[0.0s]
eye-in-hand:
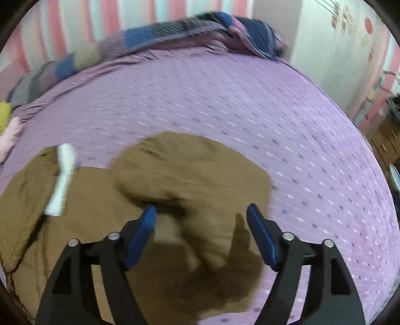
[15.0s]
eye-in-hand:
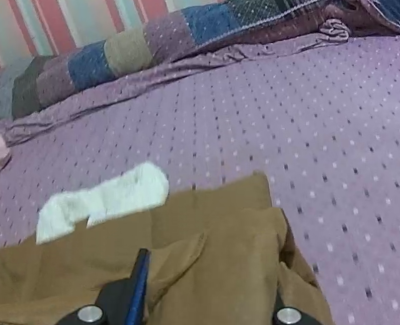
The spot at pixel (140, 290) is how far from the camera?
Around 9.1 centimetres.

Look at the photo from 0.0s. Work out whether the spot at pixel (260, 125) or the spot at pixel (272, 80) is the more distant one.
The spot at pixel (272, 80), it's more distant.

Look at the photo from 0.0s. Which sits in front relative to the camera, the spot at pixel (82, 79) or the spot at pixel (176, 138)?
The spot at pixel (176, 138), by the look of it.

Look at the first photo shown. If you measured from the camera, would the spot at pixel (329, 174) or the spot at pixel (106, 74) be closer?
The spot at pixel (329, 174), I think.

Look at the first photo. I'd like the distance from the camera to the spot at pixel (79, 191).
21.1 centimetres, roughly.

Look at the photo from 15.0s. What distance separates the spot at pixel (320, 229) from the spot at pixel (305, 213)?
About 3.6 centimetres apart.

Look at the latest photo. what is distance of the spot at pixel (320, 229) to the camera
That's 37.5 centimetres.

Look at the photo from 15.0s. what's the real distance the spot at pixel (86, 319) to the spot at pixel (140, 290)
They're about 2.2 centimetres apart.

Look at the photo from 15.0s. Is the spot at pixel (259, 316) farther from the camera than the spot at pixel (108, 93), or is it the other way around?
It's the spot at pixel (108, 93).

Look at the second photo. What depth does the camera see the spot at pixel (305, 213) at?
I'd say 40.5 centimetres.

